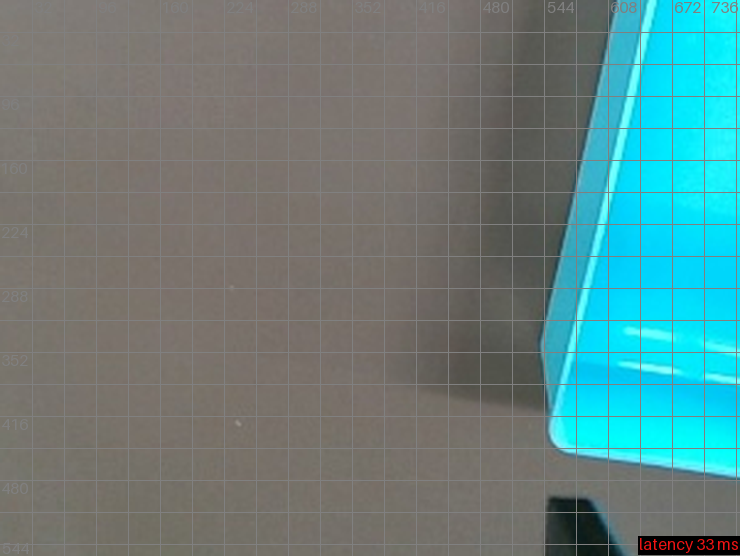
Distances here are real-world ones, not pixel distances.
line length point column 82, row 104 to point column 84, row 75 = 2 cm.
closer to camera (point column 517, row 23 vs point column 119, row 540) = Point column 517, row 23.
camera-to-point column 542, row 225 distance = 59 cm.
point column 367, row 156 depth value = 58 cm.
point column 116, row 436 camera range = 65 cm.
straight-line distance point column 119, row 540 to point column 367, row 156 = 33 cm.
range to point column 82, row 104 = 57 cm.
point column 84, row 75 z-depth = 57 cm.
